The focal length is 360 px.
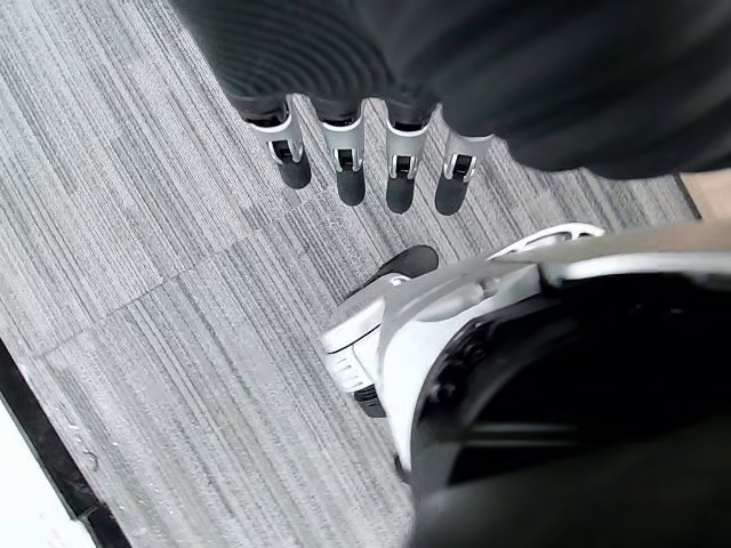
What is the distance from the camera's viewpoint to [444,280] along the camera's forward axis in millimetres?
132

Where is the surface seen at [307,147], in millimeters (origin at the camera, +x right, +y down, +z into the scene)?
(-109, -245, 600)

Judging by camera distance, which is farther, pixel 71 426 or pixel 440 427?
pixel 71 426

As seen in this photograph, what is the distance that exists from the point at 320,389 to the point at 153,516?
0.36 meters

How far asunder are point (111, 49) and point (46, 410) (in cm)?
61.9

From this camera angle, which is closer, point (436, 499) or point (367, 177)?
point (436, 499)

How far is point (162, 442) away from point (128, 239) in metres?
0.35

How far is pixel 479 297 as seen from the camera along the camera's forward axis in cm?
10.0

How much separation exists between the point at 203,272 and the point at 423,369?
589mm

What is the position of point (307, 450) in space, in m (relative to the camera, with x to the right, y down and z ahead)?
(-0.111, 0.267, 0.612)

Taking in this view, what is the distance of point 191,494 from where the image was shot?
0.62 meters

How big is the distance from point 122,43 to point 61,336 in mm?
502

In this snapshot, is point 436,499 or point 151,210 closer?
point 436,499

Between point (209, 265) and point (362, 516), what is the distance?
50.2 cm

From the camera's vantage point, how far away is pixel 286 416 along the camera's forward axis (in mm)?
610

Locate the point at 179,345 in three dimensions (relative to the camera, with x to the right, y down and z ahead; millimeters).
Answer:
(-327, 87, 608)

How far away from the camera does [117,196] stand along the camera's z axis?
23.70 inches

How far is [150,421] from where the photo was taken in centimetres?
61.2

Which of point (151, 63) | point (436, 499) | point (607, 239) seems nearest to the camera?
point (436, 499)

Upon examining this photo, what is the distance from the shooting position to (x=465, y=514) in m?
0.06

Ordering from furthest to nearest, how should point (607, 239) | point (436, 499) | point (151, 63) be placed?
point (151, 63) → point (607, 239) → point (436, 499)

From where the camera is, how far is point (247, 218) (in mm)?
604

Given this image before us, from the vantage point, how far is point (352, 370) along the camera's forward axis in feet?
0.82
